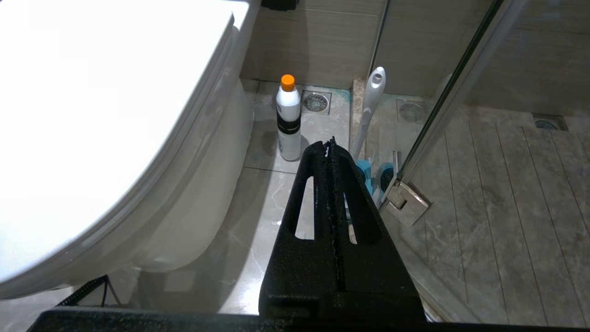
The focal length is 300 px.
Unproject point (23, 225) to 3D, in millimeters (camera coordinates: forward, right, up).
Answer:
(321, -293, -63)

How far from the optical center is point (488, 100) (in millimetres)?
300

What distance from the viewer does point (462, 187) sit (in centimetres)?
39.4

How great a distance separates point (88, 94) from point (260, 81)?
693 mm

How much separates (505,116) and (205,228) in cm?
64.6

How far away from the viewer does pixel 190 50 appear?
485mm

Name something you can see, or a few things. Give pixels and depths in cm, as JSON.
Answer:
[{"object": "cleaner", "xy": [288, 119], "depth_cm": 74.5}]

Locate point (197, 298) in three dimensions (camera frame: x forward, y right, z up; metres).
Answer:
(0.702, -0.230, -0.310)

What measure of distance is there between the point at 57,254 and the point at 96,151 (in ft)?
0.404

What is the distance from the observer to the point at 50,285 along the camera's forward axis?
0.350 m

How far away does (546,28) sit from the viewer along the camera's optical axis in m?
0.247

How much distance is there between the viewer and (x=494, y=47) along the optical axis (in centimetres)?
26.6

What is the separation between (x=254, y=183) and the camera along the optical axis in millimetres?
850

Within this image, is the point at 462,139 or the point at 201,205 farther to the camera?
the point at 201,205

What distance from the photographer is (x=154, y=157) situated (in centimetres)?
36.7

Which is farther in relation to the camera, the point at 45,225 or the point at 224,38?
the point at 224,38

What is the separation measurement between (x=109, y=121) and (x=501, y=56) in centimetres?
45.2

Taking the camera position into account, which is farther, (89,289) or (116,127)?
(89,289)
